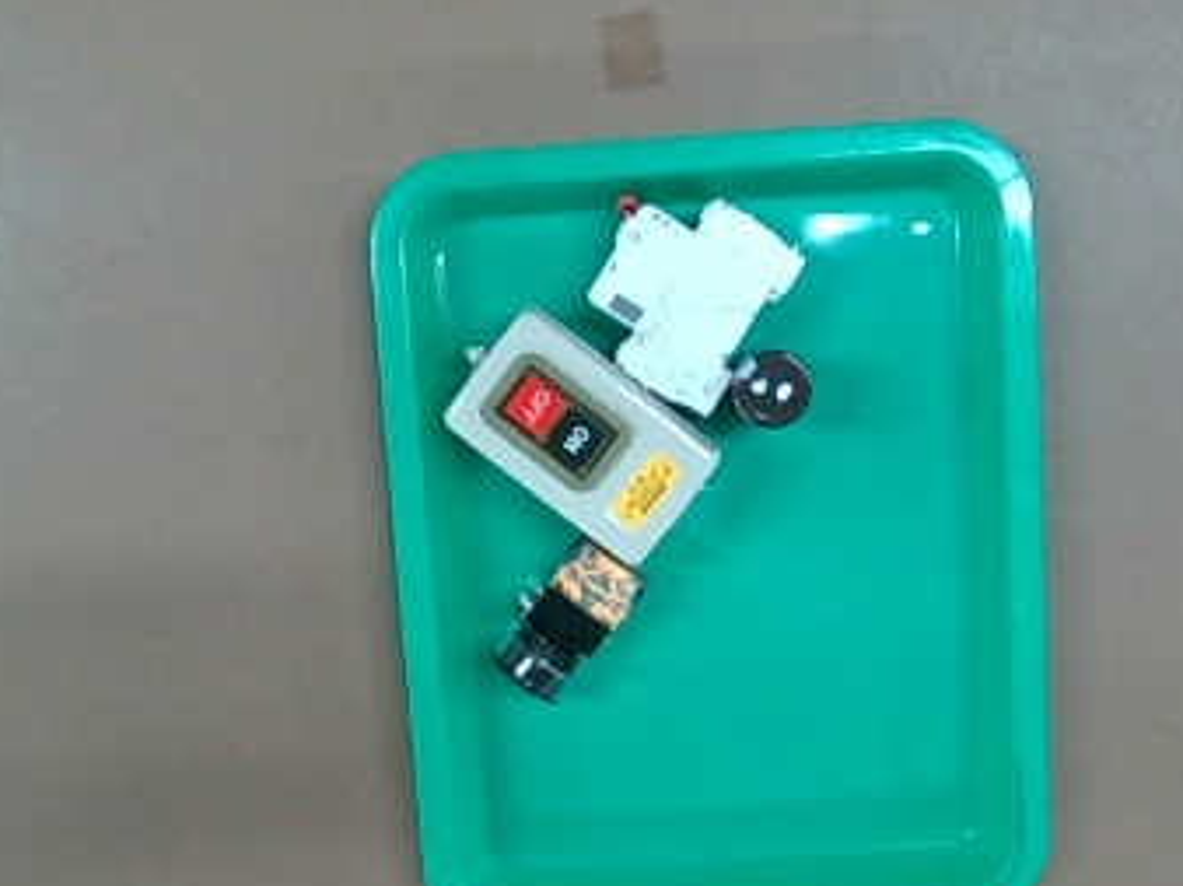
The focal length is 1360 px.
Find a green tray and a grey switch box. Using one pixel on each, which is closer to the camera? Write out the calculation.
Green tray: pixel (698, 859), depth ~ 59.7 cm
Grey switch box: pixel (582, 439), depth ~ 52.5 cm
Compare the depths: 52.5 < 59.7
Closer: grey switch box
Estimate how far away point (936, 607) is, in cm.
58.2
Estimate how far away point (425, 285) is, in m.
0.56
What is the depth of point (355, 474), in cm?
58.2
